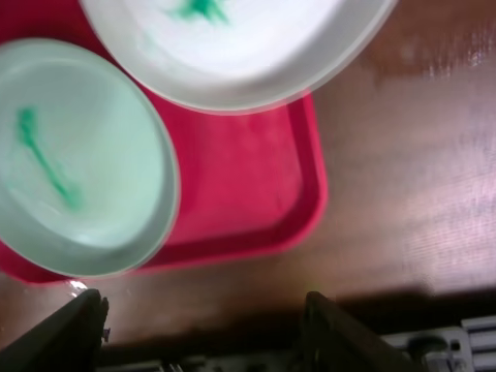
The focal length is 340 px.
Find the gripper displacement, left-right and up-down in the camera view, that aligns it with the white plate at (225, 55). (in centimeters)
Roughly 1.6 cm right and 5.7 cm up.
